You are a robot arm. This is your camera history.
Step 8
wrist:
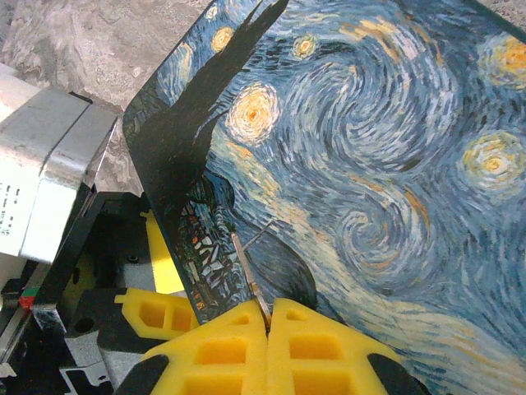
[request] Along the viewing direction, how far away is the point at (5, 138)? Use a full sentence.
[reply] The photo places the point at (5, 138) at a depth of 7.6 cm.
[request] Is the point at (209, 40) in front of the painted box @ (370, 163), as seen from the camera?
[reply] no
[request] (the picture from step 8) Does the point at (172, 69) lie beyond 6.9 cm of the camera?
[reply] yes
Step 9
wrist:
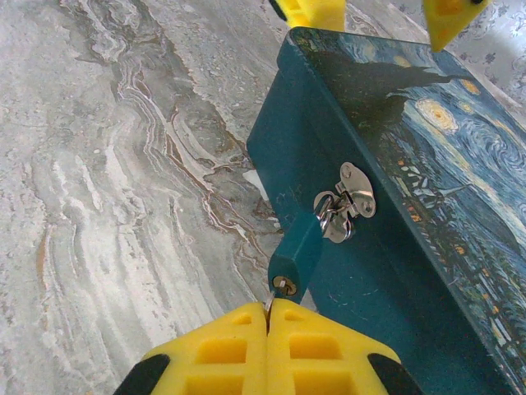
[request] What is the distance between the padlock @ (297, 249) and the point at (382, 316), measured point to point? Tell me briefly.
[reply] Straight-line distance, the padlock @ (297, 249) to the point at (382, 316): 5.0 cm.
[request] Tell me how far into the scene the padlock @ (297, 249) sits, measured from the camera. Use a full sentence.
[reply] The distance between the lens and the padlock @ (297, 249) is 10.0 cm.
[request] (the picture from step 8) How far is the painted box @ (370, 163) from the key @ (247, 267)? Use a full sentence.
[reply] The real-world distance between the painted box @ (370, 163) and the key @ (247, 267) is approximately 5.1 cm.
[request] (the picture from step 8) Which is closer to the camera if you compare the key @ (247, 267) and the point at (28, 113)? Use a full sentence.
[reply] Comparing how far the key @ (247, 267) and the point at (28, 113) are from the camera, the nearer is the point at (28, 113).
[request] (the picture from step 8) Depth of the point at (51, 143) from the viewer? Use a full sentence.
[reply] The point at (51, 143) has a depth from the camera of 8.3 cm.
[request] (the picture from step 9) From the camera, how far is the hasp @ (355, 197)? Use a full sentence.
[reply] The hasp @ (355, 197) has a depth from the camera of 12.1 cm.
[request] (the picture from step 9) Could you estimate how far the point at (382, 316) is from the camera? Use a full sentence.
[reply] The depth of the point at (382, 316) is 12.1 cm.
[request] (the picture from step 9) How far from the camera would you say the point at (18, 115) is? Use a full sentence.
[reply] From where the picture was taken, the point at (18, 115) is about 15.9 cm away.
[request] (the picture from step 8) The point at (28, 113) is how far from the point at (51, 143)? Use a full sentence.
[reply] The distance separating the point at (51, 143) and the point at (28, 113) is roughly 1.2 cm.
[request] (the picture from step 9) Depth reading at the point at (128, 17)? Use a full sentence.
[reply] The range from the camera to the point at (128, 17) is 23.4 cm.
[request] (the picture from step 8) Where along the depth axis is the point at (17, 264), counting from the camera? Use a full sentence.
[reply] The point at (17, 264) has a depth from the camera of 11.5 cm.
